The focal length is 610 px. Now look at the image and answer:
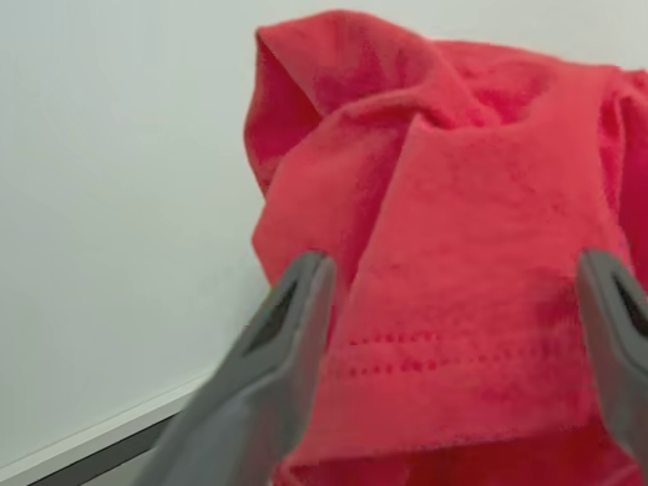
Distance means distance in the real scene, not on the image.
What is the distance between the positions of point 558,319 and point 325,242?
5.1cm

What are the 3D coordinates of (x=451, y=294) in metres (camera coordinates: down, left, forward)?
(0.010, -0.024, 0.110)

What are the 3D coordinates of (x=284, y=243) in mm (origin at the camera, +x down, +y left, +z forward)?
(0, 8, 137)

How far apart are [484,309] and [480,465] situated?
0.04 metres

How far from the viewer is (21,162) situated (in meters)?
0.52

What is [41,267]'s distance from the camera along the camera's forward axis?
57.3cm

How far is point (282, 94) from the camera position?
0.537 feet

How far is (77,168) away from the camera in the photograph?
54.9 cm

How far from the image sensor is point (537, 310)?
0.11 metres

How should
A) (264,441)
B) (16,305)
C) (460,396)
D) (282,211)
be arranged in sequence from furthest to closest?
(16,305)
(282,211)
(460,396)
(264,441)

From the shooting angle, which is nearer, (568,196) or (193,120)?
(568,196)

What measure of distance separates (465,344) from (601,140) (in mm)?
56

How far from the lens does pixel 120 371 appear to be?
0.69 m

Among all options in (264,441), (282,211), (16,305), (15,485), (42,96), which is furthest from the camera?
(15,485)

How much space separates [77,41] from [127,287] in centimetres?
24.3

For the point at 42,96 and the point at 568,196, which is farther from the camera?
the point at 42,96

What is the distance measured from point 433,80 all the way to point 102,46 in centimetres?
44.6

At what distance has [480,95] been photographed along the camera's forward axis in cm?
13.5

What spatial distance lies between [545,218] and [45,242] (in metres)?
0.53

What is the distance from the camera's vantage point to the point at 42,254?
0.57 metres

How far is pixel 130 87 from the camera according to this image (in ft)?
1.78

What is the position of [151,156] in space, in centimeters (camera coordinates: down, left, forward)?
(-7.9, 15.2, 58.2)
